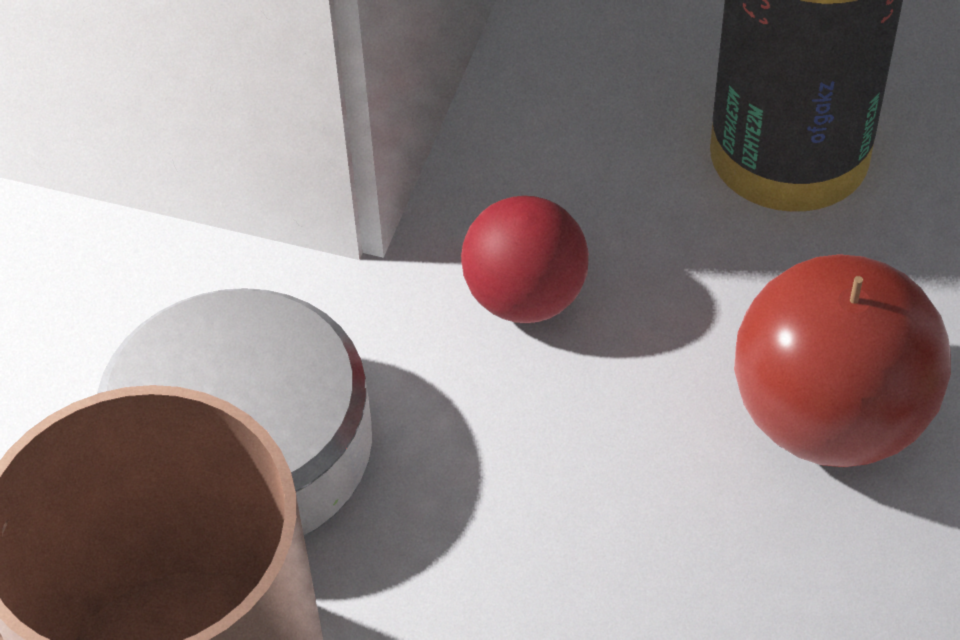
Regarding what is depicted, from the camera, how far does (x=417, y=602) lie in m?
0.599

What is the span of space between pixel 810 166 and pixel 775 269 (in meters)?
0.037

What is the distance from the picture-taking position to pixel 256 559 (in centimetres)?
58.5

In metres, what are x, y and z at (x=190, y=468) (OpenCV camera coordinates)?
(-0.083, 0.042, 0.555)

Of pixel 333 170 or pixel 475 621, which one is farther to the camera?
pixel 333 170

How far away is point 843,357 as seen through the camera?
22.83 inches

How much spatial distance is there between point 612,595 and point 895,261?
0.166 metres

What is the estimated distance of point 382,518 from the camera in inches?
24.30

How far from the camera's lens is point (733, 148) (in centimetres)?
68.1

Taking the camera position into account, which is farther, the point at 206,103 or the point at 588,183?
the point at 588,183

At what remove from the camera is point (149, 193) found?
2.259 ft

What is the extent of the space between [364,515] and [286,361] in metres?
0.055

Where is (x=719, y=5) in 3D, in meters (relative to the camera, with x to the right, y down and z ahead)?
(0.093, -0.122, 0.754)

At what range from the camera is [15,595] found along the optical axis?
0.533 meters

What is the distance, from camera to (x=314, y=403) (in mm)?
602

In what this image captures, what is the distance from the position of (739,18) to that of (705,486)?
0.503ft

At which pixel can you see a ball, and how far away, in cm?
(525, 259), 63.1 cm

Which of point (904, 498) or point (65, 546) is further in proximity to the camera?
point (904, 498)
